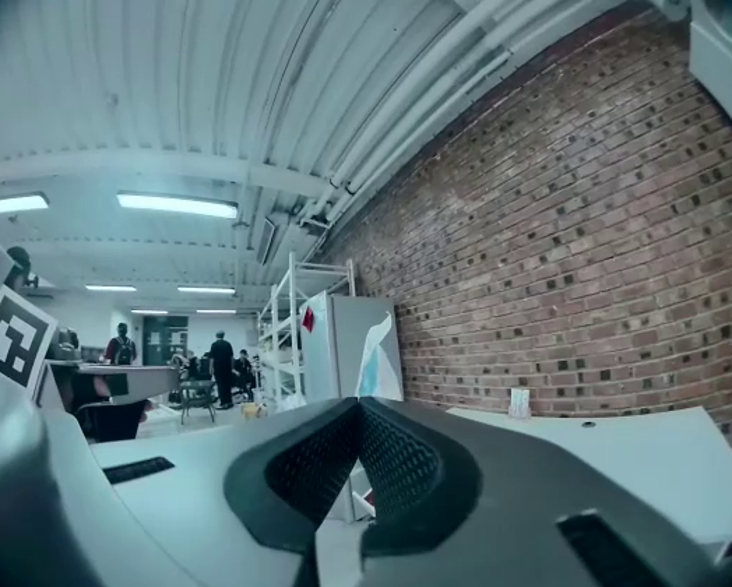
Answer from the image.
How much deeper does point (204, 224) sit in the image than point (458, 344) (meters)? ~1.20m.
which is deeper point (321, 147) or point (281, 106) Point (321, 147).
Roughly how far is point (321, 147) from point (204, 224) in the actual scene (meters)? ~1.92m.
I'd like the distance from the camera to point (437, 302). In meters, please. ~1.26m.
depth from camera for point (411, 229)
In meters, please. ~1.47m.
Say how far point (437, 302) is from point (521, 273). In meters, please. ~0.52m.
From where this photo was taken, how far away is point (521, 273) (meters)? ~0.85m.
